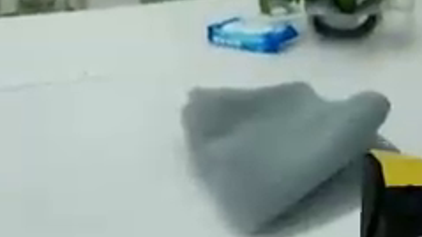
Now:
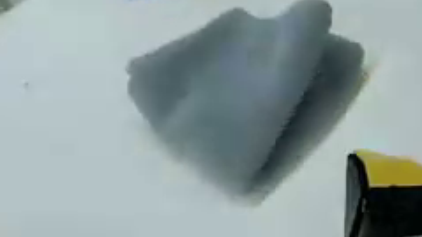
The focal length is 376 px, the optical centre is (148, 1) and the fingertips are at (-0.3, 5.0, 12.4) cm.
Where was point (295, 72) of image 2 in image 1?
[338, 148]
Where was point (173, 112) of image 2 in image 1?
[216, 146]
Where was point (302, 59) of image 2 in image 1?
[348, 140]
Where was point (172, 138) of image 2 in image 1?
[206, 169]
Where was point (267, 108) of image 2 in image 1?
[302, 170]
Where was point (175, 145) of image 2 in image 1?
[206, 176]
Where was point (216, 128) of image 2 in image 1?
[248, 172]
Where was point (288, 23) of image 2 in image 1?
[346, 108]
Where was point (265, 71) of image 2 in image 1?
[310, 140]
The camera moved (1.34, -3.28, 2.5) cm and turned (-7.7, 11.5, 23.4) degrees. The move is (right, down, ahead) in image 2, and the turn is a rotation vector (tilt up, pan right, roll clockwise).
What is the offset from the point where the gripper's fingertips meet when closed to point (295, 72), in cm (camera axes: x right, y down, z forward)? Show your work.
Match in image 1: (338, 148)
Lens distortion: too large to triangulate
Depth ≈ 28.5 cm
Right of the camera ≈ 11.9 cm
Down from the camera ≈ 5.8 cm
Offset = (right, down, depth) − fingertips = (11.9, 5.8, 28.5) − (-0.3, 5.0, 12.4) = (12.2, 0.8, 16.1) cm
Would closing now pinch that exact spot? no
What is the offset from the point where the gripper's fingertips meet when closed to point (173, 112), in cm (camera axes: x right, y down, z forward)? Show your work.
Match in image 1: (216, 146)
Lens distortion: too large to triangulate
Depth ≈ 32.9 cm
Right of the camera ≈ 2.3 cm
Down from the camera ≈ 10.0 cm
Offset = (right, down, depth) − fingertips = (2.3, 10.0, 32.9) − (-0.3, 5.0, 12.4) = (2.6, 5.0, 20.5) cm
Would closing now pinch that exact spot? no
